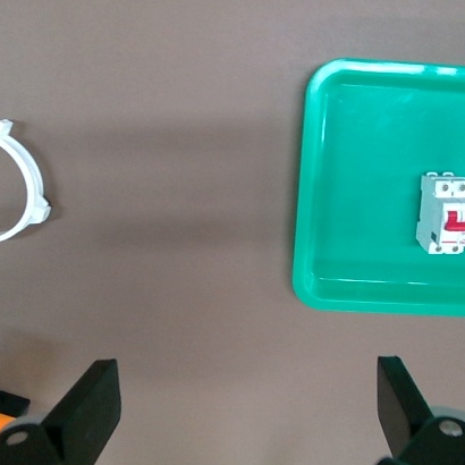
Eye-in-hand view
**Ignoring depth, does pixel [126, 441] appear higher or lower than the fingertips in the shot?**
Pixel [126, 441] is lower in the shot.

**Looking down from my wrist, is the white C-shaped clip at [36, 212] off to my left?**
Yep

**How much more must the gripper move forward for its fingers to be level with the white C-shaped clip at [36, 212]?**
The gripper's remaining advance to be level with the white C-shaped clip at [36, 212] is 298 millimetres.

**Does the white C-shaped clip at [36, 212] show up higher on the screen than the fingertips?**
Yep.

